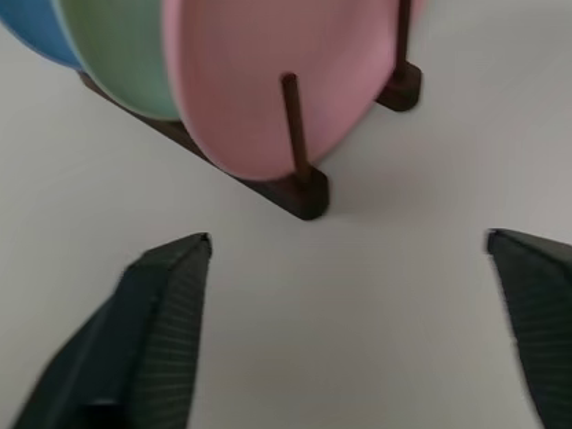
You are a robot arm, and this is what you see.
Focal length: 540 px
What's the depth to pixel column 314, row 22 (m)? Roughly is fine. 0.27
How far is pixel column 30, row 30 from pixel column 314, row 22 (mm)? 136
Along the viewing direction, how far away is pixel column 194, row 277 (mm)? 91
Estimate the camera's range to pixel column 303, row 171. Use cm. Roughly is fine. 27
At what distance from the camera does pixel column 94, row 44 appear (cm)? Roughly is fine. 21
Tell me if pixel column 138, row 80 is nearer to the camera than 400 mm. Yep.
